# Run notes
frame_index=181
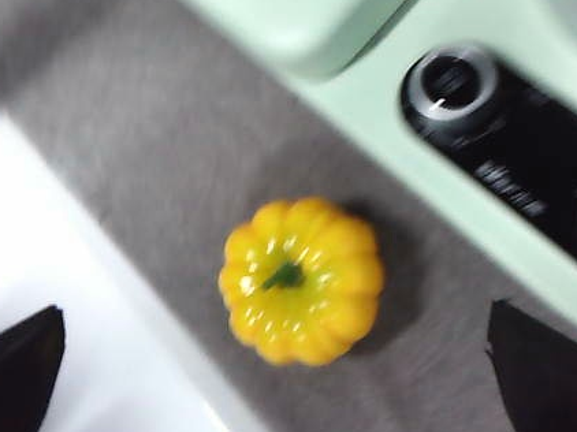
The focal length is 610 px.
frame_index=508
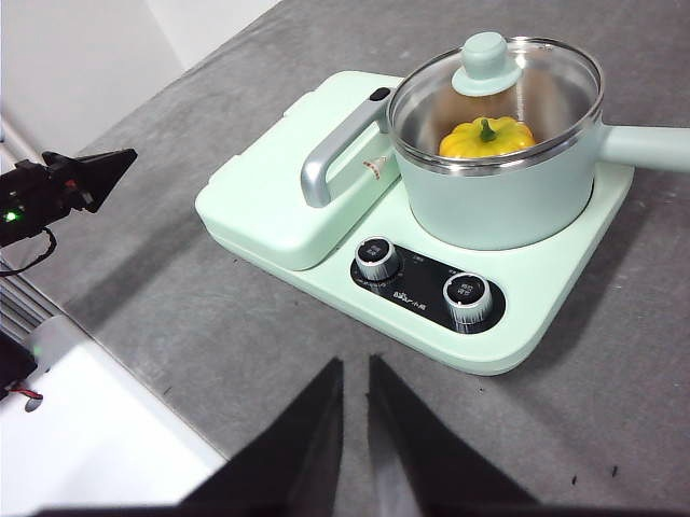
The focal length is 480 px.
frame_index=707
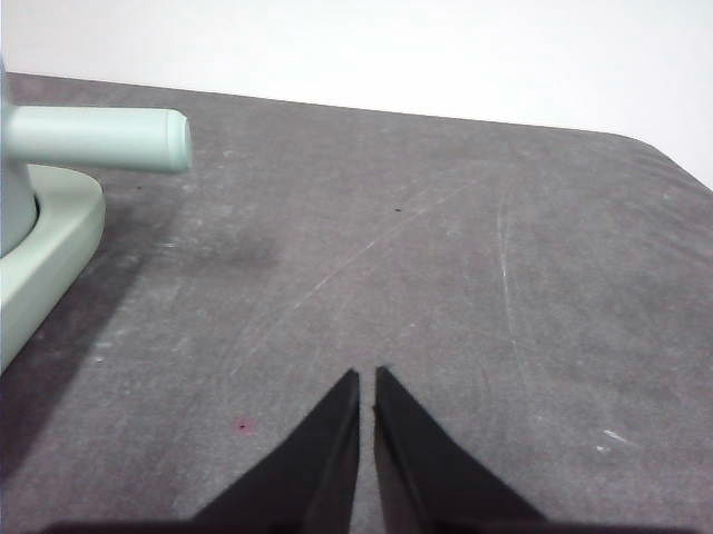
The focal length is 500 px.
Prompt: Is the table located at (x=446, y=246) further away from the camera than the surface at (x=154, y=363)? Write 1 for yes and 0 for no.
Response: 1

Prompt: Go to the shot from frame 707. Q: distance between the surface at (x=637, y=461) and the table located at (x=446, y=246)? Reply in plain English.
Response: The Euclidean distance from the surface at (x=637, y=461) to the table located at (x=446, y=246) measures 20.7 centimeters.

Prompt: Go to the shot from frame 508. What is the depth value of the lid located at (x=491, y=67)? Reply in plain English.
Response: Looking through the camera, the lid located at (x=491, y=67) is about 34.1 centimeters away.

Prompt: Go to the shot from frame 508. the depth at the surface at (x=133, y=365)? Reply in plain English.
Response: Along the camera's viewing axis, the surface at (x=133, y=365) is 48.7 centimeters out.

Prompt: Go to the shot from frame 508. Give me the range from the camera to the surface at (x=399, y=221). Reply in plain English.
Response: The distance between the lens and the surface at (x=399, y=221) is 43.7 centimeters.

